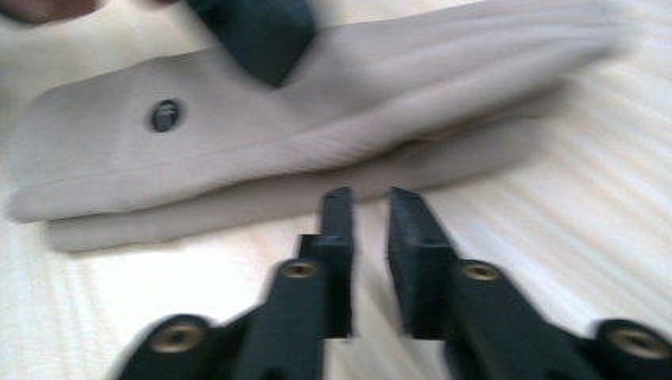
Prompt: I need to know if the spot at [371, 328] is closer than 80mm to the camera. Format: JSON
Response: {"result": false}

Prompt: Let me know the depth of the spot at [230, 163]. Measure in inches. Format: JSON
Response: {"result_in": 5.5}

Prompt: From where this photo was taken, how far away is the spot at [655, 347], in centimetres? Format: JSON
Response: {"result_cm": 5.5}

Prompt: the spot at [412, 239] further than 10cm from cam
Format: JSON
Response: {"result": false}

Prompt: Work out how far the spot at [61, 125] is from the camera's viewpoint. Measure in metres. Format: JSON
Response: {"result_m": 0.158}

